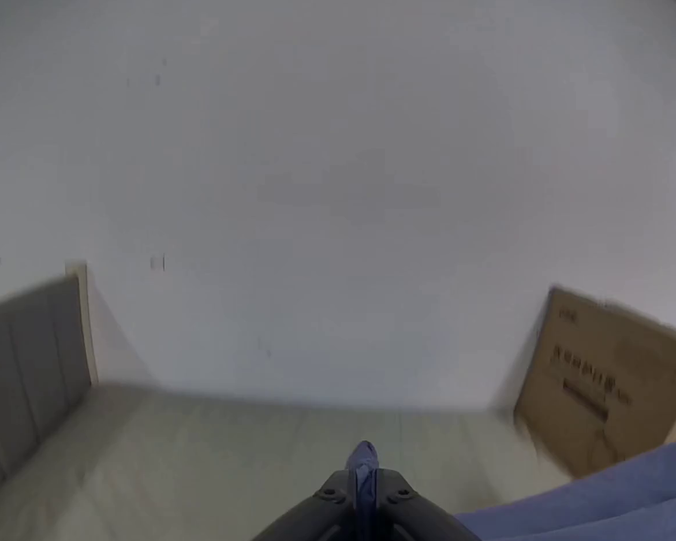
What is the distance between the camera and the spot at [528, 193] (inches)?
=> Roughly 36.5 in from the viewpoint.
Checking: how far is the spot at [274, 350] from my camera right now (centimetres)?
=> Roughly 93.0 cm.
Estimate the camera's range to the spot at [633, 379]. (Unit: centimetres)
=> About 56.0 cm.
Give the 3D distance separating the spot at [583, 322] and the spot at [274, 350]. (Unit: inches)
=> I'd say 37.1 in.
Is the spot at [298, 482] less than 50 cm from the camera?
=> no
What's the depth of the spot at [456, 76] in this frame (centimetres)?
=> The depth is 85.7 cm.
